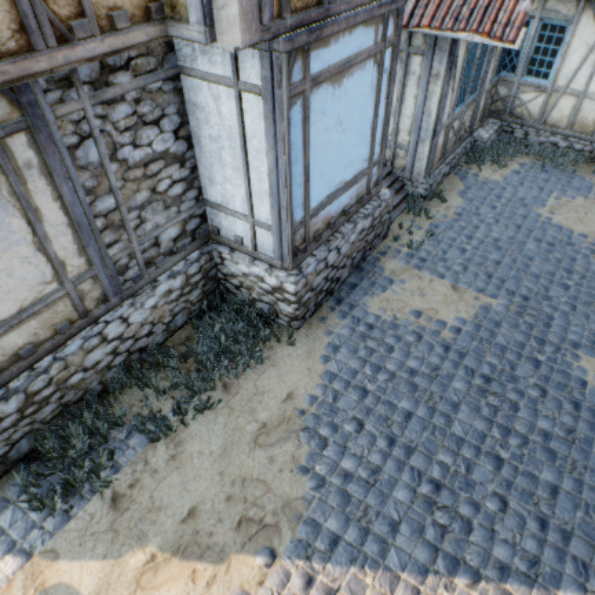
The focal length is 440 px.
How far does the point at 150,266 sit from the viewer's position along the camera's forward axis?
6.60m

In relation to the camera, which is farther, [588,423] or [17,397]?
[588,423]

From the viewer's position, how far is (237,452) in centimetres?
563

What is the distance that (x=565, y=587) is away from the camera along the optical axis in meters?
4.29

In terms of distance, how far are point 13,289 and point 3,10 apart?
2638 millimetres

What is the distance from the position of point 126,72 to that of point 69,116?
0.85 m

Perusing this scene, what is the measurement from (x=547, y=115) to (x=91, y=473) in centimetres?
1327

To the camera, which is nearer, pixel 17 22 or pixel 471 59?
pixel 17 22

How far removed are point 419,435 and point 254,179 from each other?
4117 millimetres

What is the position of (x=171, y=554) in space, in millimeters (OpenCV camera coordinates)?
(-1386, 2864, 4722)

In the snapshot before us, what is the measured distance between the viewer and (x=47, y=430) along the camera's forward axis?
575 centimetres

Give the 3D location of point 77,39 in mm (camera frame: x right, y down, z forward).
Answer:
(-1845, -2160, 4123)

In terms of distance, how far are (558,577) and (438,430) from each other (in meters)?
2.09

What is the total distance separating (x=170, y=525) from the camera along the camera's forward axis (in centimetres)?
496

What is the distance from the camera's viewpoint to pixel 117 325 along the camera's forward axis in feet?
20.3

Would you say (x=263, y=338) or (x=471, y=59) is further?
(x=471, y=59)

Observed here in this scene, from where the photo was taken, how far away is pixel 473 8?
7.65 metres

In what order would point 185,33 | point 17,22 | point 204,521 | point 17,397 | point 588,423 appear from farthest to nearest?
point 588,423, point 17,397, point 204,521, point 185,33, point 17,22

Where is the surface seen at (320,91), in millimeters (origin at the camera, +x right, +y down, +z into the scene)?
(312, -2524, 5770)

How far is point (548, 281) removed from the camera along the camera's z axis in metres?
8.06

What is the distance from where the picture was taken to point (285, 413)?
19.8ft

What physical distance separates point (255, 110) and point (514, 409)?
206 inches

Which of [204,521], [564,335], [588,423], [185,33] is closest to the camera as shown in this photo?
[185,33]
